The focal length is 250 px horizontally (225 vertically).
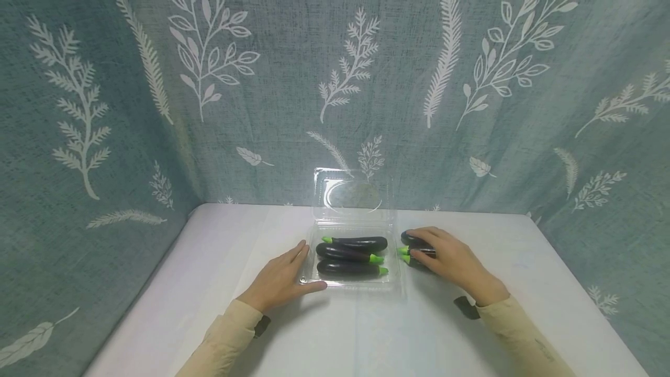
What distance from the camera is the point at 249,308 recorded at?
1.384 feet

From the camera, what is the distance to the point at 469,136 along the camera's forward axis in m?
0.640

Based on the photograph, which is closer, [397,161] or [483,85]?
[483,85]

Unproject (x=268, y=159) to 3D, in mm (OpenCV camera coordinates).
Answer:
(-206, -90, 697)

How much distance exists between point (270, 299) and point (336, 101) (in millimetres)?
485

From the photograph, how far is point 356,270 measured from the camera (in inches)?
23.22

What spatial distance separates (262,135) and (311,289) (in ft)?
1.411

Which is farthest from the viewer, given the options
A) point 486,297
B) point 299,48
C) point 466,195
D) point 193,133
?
point 466,195

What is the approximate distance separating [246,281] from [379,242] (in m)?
0.327

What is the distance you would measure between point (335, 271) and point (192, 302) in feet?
1.013

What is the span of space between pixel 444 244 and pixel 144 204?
597 mm

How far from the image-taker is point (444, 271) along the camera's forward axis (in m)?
0.452

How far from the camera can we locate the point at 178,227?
658 mm

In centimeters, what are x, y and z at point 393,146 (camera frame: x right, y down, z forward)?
(13.2, -12.4, 66.7)

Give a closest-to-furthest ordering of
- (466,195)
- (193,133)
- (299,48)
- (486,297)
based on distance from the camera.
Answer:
(486,297)
(299,48)
(193,133)
(466,195)

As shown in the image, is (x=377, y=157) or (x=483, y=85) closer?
(x=483, y=85)

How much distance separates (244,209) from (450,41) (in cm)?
69.0

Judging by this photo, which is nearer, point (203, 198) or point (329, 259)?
point (329, 259)

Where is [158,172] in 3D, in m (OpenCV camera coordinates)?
(-0.399, -0.040, 0.548)

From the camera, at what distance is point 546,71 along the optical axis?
0.549 meters

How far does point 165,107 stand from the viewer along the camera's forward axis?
0.561 metres

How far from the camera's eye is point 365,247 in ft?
2.044

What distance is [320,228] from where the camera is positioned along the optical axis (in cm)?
67.5
